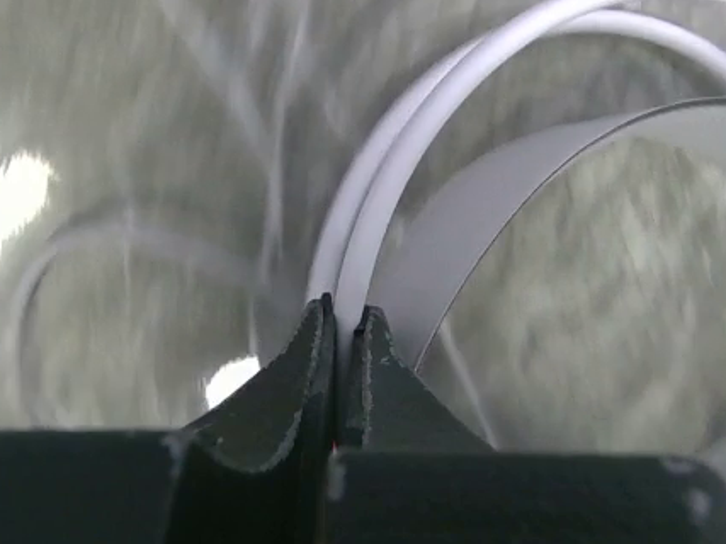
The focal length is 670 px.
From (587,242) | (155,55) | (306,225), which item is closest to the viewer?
(155,55)

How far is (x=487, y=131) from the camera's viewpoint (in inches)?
7.19

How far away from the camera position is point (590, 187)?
7.78 inches

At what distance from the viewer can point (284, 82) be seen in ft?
0.532

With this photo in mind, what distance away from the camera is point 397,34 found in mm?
168

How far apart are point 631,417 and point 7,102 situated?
206mm

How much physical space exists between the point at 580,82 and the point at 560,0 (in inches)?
1.59

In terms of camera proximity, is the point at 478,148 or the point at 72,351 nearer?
the point at 72,351

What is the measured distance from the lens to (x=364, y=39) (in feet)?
0.544

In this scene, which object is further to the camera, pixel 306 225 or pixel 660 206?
pixel 660 206

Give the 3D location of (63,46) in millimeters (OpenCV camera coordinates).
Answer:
(-66, -50, 146)

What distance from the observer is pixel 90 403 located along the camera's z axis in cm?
16.7

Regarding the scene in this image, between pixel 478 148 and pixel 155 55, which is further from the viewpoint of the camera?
pixel 478 148

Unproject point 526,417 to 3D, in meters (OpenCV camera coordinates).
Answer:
(0.052, 0.046, 0.211)

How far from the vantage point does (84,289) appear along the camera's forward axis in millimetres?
160

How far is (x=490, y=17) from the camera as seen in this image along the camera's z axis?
6.87 inches

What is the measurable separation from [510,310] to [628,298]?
43 millimetres

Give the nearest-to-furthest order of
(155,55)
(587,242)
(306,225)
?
(155,55) → (306,225) → (587,242)

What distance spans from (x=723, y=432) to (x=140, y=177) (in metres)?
0.218

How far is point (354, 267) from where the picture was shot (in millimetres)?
138

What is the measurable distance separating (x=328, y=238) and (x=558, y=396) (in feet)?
0.320

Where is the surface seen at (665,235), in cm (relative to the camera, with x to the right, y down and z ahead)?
(9.8, -1.2, 21.1)

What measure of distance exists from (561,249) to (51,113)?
0.142m
